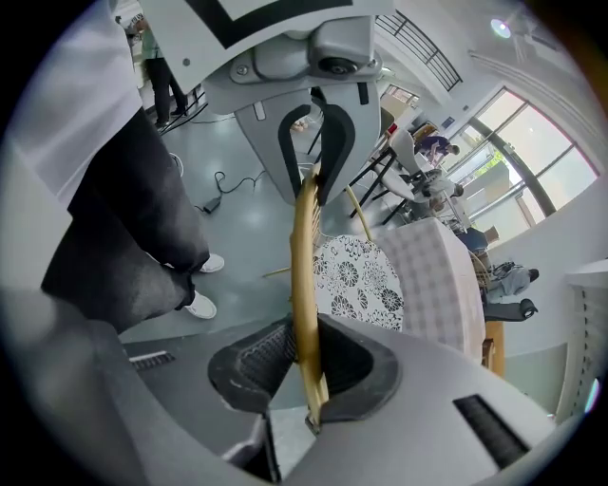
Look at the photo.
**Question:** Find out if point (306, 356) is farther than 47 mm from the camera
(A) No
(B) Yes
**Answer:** B

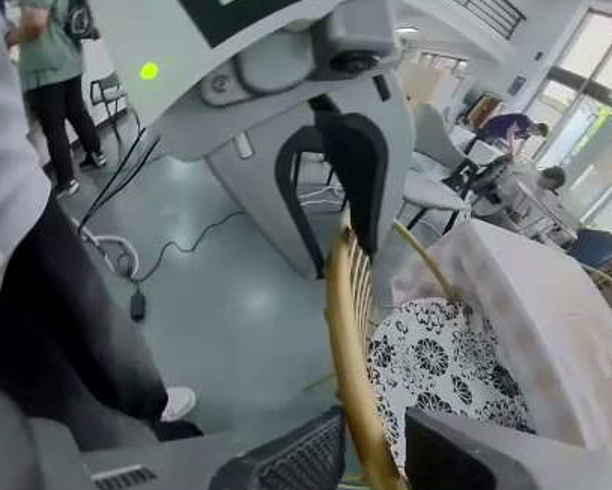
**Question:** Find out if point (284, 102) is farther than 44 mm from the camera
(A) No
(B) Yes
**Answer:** B

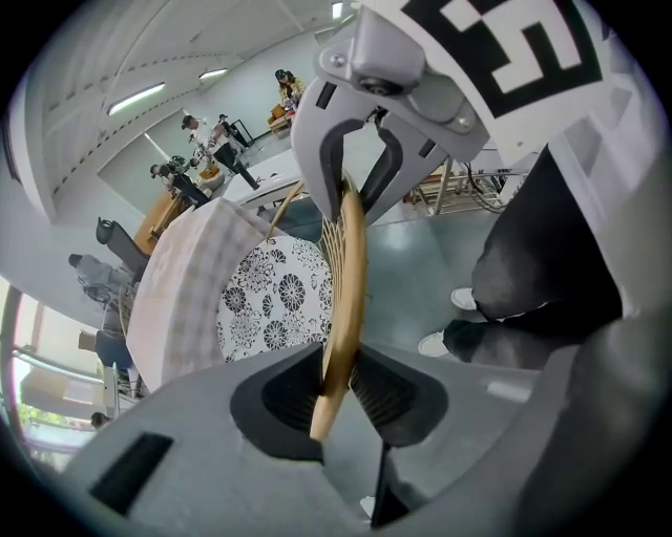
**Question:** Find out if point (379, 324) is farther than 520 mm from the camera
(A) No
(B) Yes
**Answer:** B

